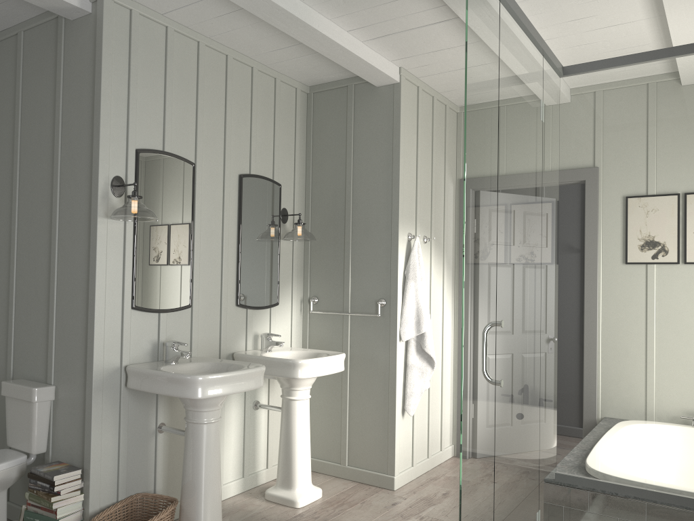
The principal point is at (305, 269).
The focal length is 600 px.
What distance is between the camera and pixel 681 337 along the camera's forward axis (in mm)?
1454

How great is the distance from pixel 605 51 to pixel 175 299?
2440 mm

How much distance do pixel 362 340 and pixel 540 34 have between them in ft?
8.82

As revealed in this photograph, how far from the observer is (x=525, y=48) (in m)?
1.69

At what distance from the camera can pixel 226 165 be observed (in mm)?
3680

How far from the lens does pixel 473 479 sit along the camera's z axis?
5.70ft

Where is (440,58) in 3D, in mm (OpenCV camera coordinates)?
(861, -1343, 3813)

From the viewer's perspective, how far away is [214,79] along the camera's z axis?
3.61 m

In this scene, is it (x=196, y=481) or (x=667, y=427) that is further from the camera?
(x=196, y=481)

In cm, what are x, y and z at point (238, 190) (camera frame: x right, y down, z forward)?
(-42, -50, 379)

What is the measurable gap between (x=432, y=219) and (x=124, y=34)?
242 cm

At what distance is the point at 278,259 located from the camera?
4.10m

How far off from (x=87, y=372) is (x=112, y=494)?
25.3 inches

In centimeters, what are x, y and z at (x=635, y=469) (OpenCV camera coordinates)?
(83, 50, 150)

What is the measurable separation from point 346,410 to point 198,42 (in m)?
2.55

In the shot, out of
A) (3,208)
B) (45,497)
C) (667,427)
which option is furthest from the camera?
(3,208)

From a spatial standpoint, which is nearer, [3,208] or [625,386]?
[625,386]

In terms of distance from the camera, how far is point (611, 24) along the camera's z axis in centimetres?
156

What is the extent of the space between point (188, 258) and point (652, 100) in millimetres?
2481

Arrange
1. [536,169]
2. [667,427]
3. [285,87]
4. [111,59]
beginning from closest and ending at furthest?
1. [667,427]
2. [536,169]
3. [111,59]
4. [285,87]

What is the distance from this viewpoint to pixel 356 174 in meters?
4.16

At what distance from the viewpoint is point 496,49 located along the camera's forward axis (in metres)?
1.74
